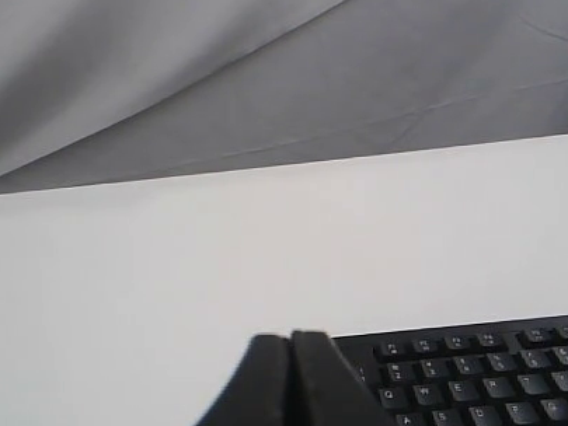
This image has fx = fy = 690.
(1) What's the camera's distance to pixel 124,384? No need to be exact. Tell me briefly.
Solution: 409 mm.
(2) What is the direct line distance between pixel 96,175 and pixel 302,182? No need to be exact. Tell me briefly.
Solution: 512 mm or so.
(3) From where this photo was taken, how far away is pixel 355,145? No need to be exact. Tell me briefly.
Solution: 1082 mm, roughly.
(4) Find the distance between pixel 96,175 and the camera. No need to be exact. Tell me briefly.
Solution: Looks like 1034 mm.
(5) what is distance of pixel 470,412 to the camera
No need to be exact. Tell me briefly.
Solution: It's about 345 mm away.
(6) Which one is deeper in the image, pixel 302,182 or pixel 156,412? Tell me briefly.
Solution: The farther one is pixel 302,182.
(7) What's the camera depth reading for pixel 260,73? No need to be exact. Tell me briefly.
Solution: About 999 mm.
